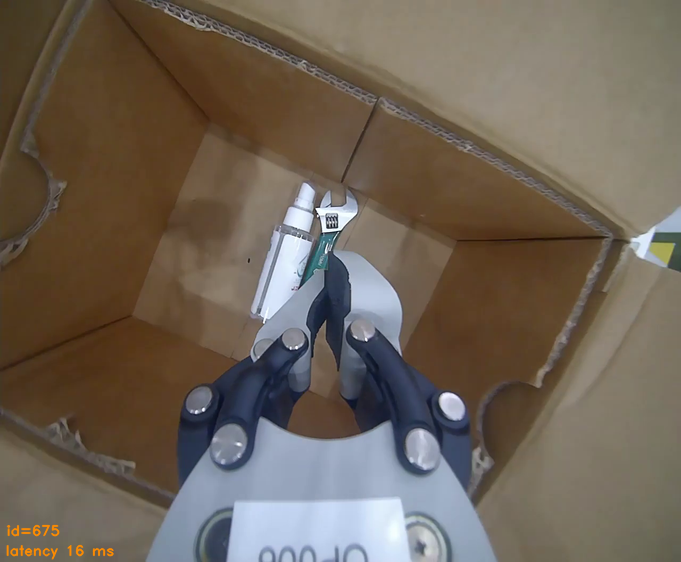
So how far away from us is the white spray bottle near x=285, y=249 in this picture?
It's about 23.7 cm away.
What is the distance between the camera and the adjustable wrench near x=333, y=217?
Estimated at 25.7 cm.
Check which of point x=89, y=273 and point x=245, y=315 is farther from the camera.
Point x=245, y=315 is more distant.
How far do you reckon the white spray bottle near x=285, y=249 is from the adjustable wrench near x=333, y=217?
Roughly 6.0 cm.
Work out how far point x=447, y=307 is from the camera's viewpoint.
About 25.3 cm.
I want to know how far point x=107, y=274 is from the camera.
Somewhere near 19.9 cm.
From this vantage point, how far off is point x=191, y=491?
I'd say 4.9 cm.
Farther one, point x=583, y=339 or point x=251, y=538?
Point x=583, y=339.
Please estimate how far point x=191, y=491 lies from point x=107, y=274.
Around 21.9 cm.
